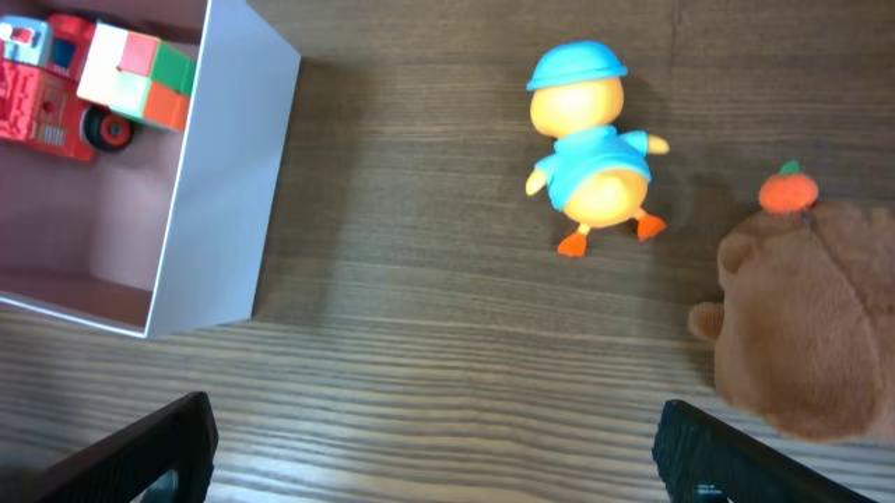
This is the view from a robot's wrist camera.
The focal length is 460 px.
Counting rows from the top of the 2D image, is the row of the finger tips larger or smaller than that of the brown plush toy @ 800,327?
larger
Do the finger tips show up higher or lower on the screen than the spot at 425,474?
higher
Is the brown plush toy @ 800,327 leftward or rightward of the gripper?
right
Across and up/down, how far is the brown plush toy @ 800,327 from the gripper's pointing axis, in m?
right 0.155 metres; down 0.041 metres
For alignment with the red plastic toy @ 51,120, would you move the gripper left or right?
left
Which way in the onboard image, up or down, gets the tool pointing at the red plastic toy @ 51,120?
up
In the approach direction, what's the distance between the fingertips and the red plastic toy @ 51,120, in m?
approx. 0.218 metres
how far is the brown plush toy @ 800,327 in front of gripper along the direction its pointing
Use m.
approx. 0.093 metres
